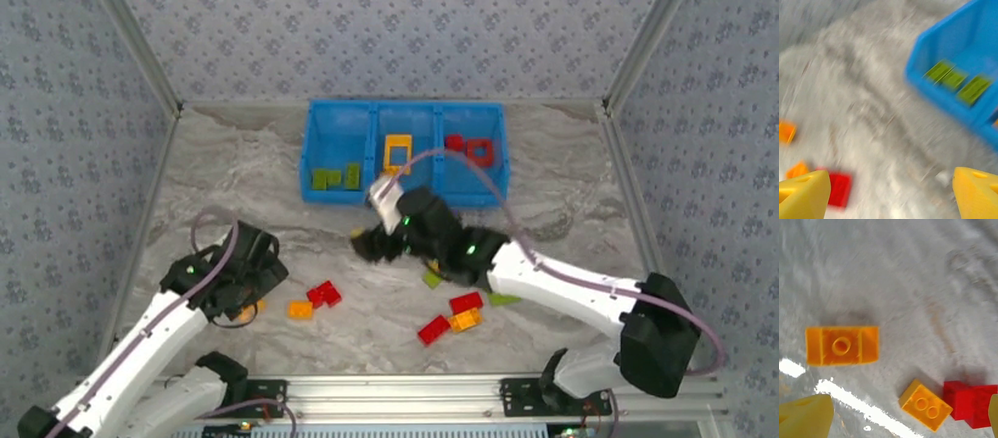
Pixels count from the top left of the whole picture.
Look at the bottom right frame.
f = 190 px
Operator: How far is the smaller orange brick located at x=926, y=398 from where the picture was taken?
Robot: 20.0 cm
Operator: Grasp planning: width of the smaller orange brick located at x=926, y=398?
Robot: 3.2 cm
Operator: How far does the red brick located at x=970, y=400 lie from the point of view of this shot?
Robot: 19.9 cm
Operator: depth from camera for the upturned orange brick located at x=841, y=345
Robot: 16.0 cm
